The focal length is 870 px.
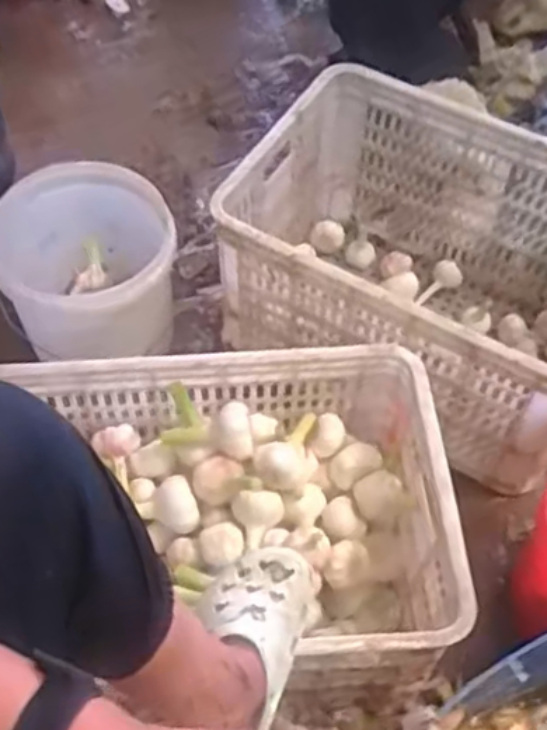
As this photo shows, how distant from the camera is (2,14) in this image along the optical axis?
6.306 feet

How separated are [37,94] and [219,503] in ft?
3.211

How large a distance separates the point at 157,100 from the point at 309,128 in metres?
0.489

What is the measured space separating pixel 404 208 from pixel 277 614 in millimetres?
838

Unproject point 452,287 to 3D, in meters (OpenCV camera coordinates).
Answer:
(0.285, -0.120, 1.431)

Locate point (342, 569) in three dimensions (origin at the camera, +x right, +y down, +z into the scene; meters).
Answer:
(0.081, 0.240, 1.002)

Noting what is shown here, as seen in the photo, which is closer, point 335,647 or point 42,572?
point 42,572

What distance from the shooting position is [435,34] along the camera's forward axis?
152.8 centimetres

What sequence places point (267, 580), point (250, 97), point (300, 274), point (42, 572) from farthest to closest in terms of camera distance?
point (250, 97)
point (300, 274)
point (267, 580)
point (42, 572)

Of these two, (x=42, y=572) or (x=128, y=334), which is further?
(x=128, y=334)

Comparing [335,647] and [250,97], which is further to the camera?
[250,97]

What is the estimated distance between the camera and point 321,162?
4.629ft

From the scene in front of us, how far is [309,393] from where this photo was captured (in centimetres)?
106.2

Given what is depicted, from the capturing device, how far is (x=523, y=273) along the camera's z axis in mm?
1393

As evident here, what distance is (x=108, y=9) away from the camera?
6.373 feet

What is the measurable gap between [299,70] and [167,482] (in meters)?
1.048

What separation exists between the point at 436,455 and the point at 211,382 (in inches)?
10.77

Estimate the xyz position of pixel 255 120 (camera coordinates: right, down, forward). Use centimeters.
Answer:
(-3.4, -45.0, 170.2)

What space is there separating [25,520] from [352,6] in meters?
1.284

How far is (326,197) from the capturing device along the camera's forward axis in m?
1.464

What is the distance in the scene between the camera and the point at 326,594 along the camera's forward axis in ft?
3.532

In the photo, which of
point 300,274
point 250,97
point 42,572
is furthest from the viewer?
point 250,97

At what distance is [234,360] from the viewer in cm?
100.9
